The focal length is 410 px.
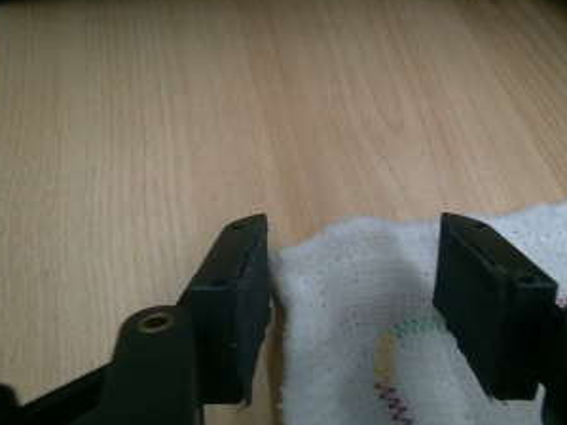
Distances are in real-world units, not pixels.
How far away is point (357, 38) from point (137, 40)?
0.261 feet

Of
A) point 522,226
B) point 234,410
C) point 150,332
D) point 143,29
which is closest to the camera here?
point 150,332

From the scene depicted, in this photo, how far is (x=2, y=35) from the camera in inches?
5.75

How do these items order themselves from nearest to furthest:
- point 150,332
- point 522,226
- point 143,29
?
point 150,332 < point 522,226 < point 143,29

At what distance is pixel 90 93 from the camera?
0.450 ft

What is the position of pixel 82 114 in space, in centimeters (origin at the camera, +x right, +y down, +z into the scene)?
(-6.2, -3.0, 13.3)

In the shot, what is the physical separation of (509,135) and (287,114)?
7.8 centimetres

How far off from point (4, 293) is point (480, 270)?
11.1 cm

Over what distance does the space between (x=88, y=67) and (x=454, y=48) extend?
0.437ft

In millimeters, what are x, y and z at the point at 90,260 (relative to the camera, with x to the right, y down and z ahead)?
(-50, 13, 113)

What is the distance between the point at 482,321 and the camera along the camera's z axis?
6.9 centimetres

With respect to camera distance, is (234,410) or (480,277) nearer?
(480,277)

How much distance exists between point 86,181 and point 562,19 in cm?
19.8

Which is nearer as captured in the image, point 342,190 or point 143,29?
point 342,190

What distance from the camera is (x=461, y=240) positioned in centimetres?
7.8

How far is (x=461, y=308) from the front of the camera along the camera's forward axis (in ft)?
0.252

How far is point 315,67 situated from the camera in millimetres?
148

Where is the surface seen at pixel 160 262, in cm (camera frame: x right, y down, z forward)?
(-3.3, 1.3, 11.3)

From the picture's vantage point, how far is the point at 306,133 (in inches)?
5.29

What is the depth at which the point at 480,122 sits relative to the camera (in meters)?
0.141

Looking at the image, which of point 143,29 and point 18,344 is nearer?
point 18,344

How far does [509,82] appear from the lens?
15.0 cm

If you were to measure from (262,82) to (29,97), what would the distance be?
2.86 inches
